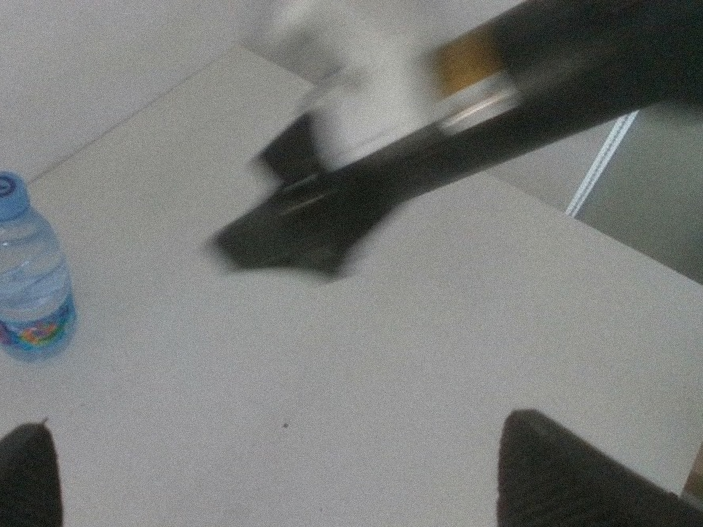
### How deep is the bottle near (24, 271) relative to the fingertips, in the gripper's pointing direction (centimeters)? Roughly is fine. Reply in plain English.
Depth-wise, along the approach, the bottle near (24, 271) lies in front of the fingers by 36 centimeters.

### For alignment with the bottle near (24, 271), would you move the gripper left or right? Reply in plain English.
The lateral correction needed for the bottle near (24, 271) is to the left.

